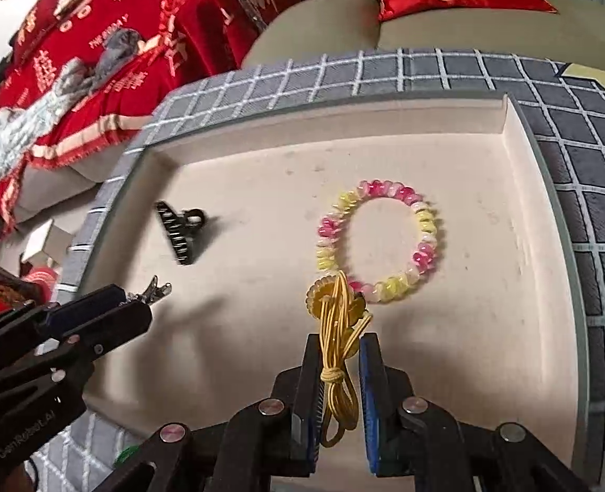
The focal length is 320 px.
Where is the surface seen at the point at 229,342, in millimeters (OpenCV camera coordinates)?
(-40, 52, 168)

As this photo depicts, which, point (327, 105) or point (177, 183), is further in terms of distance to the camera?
point (177, 183)

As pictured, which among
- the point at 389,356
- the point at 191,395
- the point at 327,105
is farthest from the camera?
the point at 327,105

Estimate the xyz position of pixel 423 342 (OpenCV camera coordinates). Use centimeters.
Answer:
(5.5, 4.4, 13.4)

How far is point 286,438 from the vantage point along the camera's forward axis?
0.221 ft

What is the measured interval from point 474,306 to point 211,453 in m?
0.13

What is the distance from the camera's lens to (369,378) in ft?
0.27

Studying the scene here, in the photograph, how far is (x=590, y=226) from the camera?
130 mm

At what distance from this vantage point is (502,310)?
12.8cm

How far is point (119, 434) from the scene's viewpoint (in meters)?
0.16

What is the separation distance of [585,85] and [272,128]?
29.0 centimetres

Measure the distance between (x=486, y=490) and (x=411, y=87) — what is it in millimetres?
273

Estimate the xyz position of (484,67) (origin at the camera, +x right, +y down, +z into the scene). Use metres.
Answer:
(0.161, -0.168, 0.230)

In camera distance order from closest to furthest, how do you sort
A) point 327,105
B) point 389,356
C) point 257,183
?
point 389,356
point 327,105
point 257,183

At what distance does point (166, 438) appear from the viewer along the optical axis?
0.06 metres

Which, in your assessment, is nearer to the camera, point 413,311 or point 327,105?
point 413,311

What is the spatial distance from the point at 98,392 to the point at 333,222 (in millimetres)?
206

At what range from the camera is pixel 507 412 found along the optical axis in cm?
10.6

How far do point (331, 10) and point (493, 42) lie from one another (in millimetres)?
349

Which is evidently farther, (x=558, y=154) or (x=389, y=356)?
(x=558, y=154)

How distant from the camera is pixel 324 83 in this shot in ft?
0.93

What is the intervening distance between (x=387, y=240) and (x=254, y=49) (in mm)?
578

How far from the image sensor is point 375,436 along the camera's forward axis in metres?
0.06
